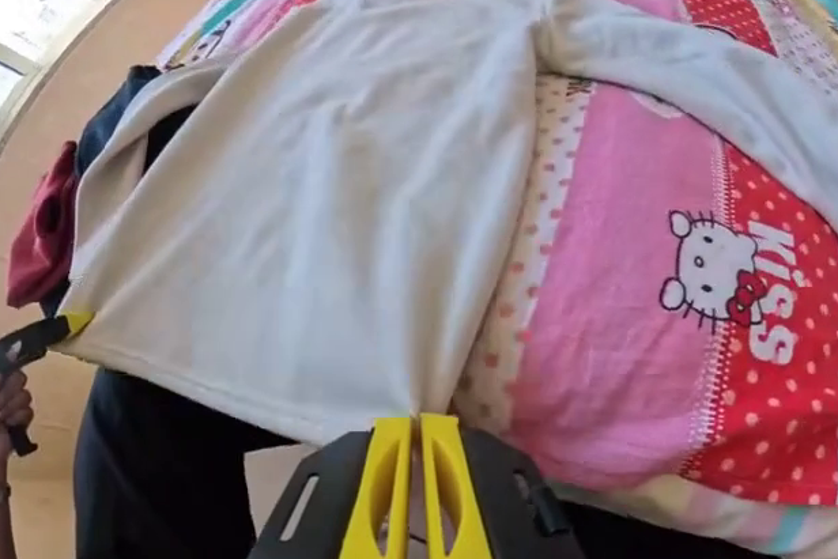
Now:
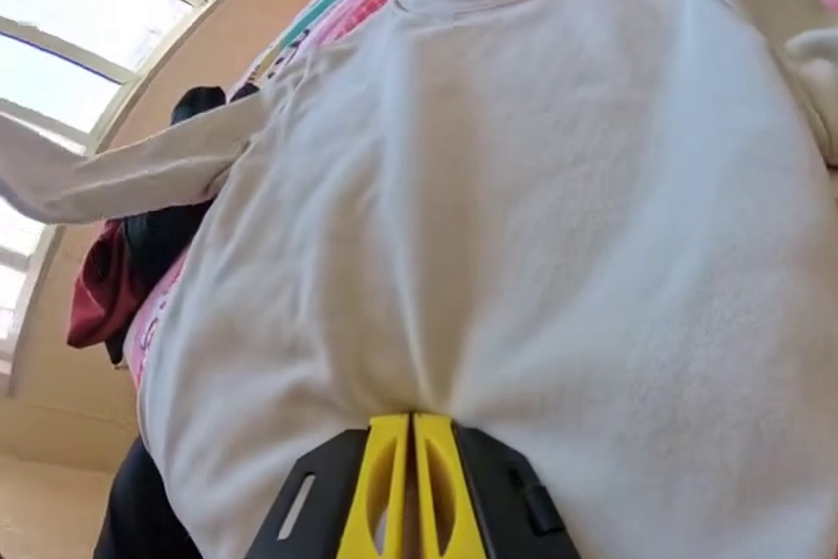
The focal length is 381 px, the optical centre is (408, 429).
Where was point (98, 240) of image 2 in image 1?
[46, 197]
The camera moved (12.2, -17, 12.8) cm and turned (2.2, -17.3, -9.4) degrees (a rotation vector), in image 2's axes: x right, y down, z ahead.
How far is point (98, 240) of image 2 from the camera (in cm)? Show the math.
Same point in image 1: (46, 197)
Lens distortion: too large to triangulate
Estimated depth ≈ 48.8 cm
